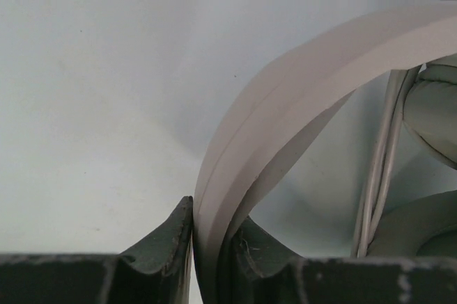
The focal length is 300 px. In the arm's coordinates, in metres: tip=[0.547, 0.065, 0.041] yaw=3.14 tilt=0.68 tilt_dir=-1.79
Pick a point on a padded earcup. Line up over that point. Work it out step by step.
Padded earcup: at (450, 121)
Spot straight below the gripper: (203, 188)
Error right in the image ≈ 0.101 m
Error up in the image ≈ 0.040 m
Image right, in the arm's axes = (cos(yaw), sin(yaw)) = (cos(3.14), sin(3.14)) = (-1.000, 0.002)
Image up, in the arm's axes = (-sin(yaw), cos(yaw)) = (-0.002, -1.000)
Move = error right · image right + error up · image up = 0.101 · (-1.000, 0.002) + 0.040 · (-0.002, -1.000) = (-0.101, -0.040) m
Target = tip + move = (0.547, 0.065) + (-0.101, -0.040) = (0.446, 0.025) m
Length of the move = √((-0.101)² + (-0.040)²) = 0.109 m
Lined up to begin with (within 0.02 m)? 0.109 ≥ 0.02, so no
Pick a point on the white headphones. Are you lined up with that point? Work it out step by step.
White headphones: at (285, 106)
Spot straight below the gripper: (203, 188)
Error right in the image ≈ 0.013 m
Error up in the image ≈ 0.048 m
Image right, in the arm's axes = (cos(yaw), sin(yaw)) = (cos(3.14), sin(3.14)) = (-1.000, 0.002)
Image up, in the arm's axes = (-sin(yaw), cos(yaw)) = (-0.002, -1.000)
Move = error right · image right + error up · image up = 0.013 · (-1.000, 0.002) + 0.048 · (-0.002, -1.000) = (-0.013, -0.048) m
Target = tip + move = (0.547, 0.065) + (-0.013, -0.048) = (0.534, 0.017) m
Length of the move = √((-0.013)² + (-0.048)²) = 0.050 m
Lined up (within 0.02 m)? 0.050 ≥ 0.02, so no
